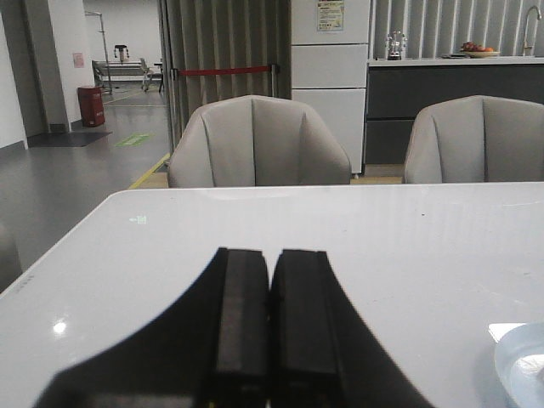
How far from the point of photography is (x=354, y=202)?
0.827 meters

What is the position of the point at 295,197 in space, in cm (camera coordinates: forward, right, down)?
(86.2, 4.7, 2.6)

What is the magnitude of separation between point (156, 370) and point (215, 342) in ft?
0.042

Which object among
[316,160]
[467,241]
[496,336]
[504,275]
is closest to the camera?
[496,336]

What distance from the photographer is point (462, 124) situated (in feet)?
3.658

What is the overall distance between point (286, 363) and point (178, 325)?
2.2 cm

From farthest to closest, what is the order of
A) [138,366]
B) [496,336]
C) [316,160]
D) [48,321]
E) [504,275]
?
[316,160], [504,275], [48,321], [496,336], [138,366]

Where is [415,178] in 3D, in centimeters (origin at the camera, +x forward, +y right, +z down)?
(102.7, 35.0, -1.5)

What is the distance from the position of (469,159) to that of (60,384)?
118.9cm

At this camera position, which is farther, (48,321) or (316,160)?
(316,160)

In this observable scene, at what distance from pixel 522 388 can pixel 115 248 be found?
21.95 inches

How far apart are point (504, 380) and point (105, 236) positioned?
0.594 m

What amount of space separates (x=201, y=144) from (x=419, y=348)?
0.858 m

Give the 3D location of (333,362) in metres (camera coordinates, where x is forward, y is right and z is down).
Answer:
(0.074, 0.011, 0.031)

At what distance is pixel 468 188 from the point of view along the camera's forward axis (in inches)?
35.23

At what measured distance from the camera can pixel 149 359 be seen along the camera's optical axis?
0.070 meters

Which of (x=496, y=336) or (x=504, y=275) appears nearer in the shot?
(x=496, y=336)

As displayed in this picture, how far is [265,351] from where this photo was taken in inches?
3.09

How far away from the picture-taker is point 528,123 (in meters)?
1.080

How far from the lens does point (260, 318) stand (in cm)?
8.8

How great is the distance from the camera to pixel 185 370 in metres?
0.069

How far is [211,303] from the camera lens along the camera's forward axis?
90mm

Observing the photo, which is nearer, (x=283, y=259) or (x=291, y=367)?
(x=291, y=367)
